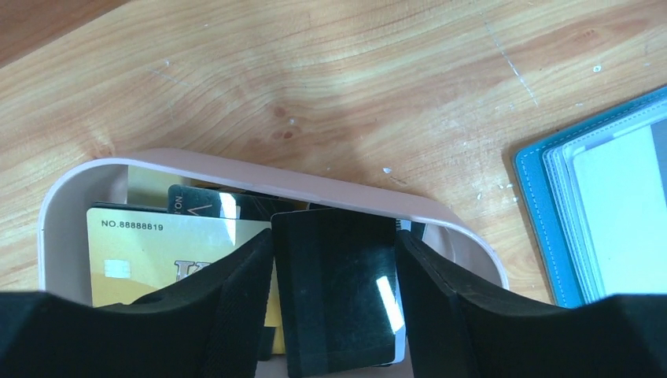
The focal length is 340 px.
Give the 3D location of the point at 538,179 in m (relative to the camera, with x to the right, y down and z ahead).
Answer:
(0.092, -0.006, 0.156)

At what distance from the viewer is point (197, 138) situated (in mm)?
165

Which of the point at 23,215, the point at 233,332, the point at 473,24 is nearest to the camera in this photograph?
the point at 233,332

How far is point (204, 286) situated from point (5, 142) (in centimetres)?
16.5

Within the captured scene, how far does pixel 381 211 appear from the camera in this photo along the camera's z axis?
128 millimetres

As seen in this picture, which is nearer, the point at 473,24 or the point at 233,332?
the point at 233,332

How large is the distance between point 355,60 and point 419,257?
0.094m

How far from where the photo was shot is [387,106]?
0.519 feet

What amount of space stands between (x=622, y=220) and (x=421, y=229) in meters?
0.092

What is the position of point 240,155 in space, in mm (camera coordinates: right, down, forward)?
(-49, -18, 167)

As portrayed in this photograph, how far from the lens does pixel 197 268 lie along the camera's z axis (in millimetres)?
153

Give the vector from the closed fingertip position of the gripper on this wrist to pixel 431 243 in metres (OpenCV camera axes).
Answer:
(0.047, 0.007, 0.023)

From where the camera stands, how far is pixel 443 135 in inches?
6.32

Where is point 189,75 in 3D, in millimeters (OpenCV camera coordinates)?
(-70, -55, 158)

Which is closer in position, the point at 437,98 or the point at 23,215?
the point at 437,98

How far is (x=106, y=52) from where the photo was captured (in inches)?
6.15

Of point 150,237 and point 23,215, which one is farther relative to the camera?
point 23,215

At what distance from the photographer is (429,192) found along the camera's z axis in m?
0.167

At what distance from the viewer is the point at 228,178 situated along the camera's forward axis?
126 mm

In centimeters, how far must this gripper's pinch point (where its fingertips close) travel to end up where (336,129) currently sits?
5.0

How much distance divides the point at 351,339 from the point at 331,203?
6.5cm

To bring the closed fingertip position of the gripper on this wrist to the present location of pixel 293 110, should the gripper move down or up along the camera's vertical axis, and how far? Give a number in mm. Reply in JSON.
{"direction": "up", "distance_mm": 57}

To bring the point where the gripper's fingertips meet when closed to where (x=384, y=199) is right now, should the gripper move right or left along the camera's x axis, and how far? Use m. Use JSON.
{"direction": "right", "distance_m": 0.020}

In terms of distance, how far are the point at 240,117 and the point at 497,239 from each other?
0.141 meters

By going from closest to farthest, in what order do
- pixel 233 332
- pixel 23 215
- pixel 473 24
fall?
pixel 233 332 < pixel 473 24 < pixel 23 215

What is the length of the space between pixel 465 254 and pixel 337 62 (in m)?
0.110

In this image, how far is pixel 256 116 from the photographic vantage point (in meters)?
0.161
